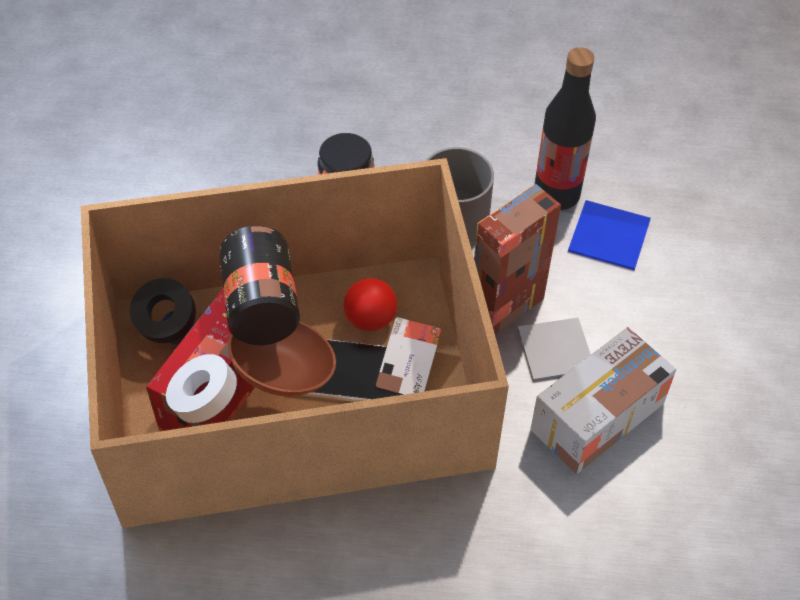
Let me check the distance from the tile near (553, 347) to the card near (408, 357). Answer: Roughly 0.17 m.
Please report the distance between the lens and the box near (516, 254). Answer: Roughly 1.32 m.
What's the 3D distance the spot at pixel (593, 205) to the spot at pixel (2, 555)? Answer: Roughly 0.80 m.
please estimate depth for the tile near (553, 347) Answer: Roughly 1.41 m.
